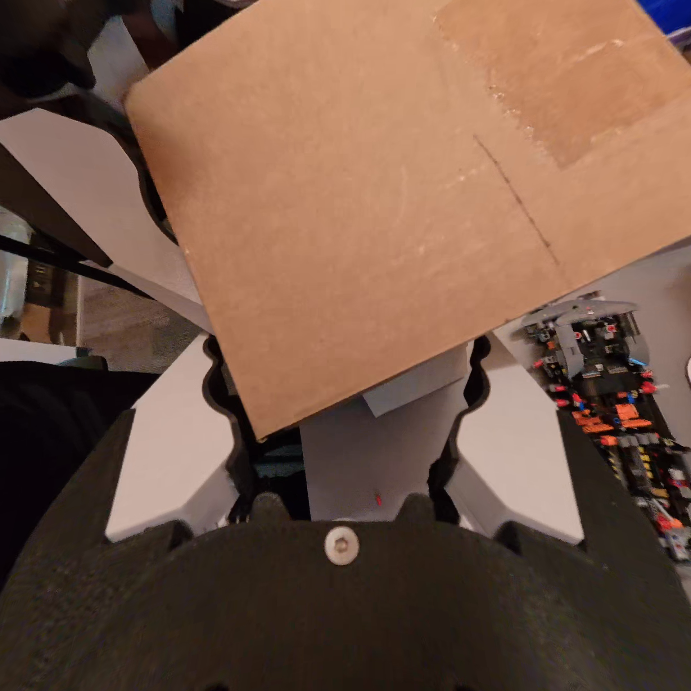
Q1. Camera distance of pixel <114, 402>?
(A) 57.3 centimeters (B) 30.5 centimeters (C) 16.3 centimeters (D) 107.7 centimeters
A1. (B) 30.5 centimeters

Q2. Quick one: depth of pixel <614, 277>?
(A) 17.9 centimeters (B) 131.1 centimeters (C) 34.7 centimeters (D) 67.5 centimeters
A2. (C) 34.7 centimeters

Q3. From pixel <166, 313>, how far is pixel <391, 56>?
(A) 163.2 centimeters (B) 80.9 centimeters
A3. (A) 163.2 centimeters

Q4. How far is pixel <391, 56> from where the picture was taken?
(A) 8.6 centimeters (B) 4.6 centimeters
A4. (A) 8.6 centimeters

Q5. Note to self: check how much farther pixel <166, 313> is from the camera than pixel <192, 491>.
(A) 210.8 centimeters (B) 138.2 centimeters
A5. (B) 138.2 centimeters

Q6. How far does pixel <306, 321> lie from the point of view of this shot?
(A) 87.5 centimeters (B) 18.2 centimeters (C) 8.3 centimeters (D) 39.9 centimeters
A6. (C) 8.3 centimeters

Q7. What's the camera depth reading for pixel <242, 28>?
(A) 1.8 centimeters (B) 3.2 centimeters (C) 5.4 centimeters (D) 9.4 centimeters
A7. (D) 9.4 centimeters

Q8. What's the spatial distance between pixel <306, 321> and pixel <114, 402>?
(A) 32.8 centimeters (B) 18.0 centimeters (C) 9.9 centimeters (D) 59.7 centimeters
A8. (A) 32.8 centimeters

